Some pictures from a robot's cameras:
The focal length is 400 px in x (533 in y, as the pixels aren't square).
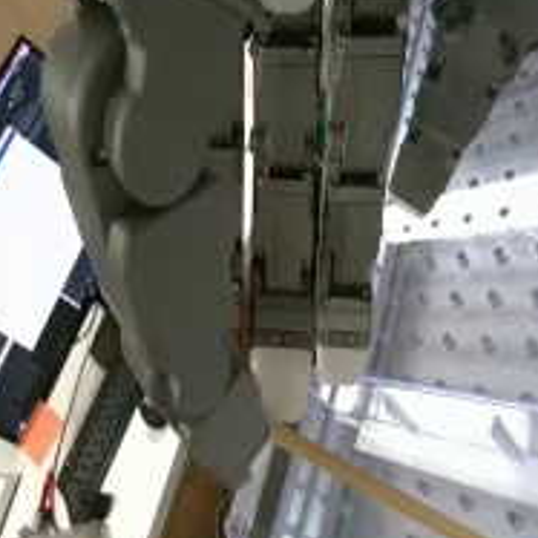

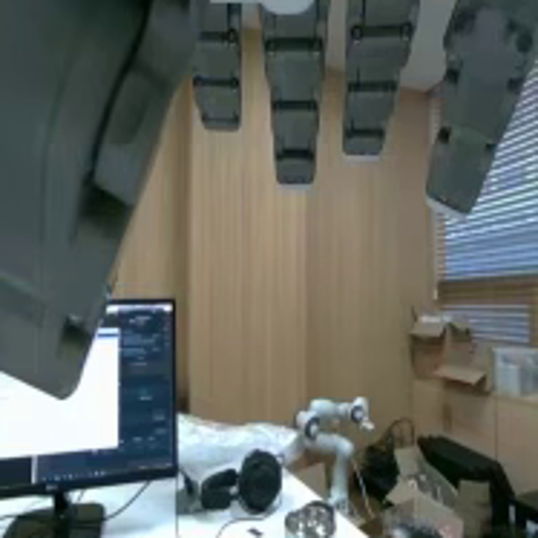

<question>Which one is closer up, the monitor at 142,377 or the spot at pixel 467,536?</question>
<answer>Between the monitor at 142,377 and the spot at pixel 467,536, the lens is nearest to the monitor at 142,377.</answer>
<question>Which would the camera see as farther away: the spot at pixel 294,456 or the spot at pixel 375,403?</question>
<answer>Of the two, the spot at pixel 294,456 and the spot at pixel 375,403, the farther is the spot at pixel 375,403.</answer>
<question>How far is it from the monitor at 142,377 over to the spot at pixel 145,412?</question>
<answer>A straight line from the monitor at 142,377 to the spot at pixel 145,412 would be 6 centimeters long.</answer>
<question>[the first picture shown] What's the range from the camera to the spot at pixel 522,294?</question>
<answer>From where the picture was taken, the spot at pixel 522,294 is about 25 centimeters away.</answer>
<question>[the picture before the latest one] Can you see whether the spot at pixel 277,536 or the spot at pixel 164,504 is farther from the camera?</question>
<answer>Between the spot at pixel 277,536 and the spot at pixel 164,504, the one lying at greater depth is the spot at pixel 164,504.</answer>
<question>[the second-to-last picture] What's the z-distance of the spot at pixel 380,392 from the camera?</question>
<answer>The camera depth at the spot at pixel 380,392 is 23 centimeters.</answer>
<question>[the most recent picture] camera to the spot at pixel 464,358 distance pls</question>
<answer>The spot at pixel 464,358 sits 304 centimeters from the camera.</answer>
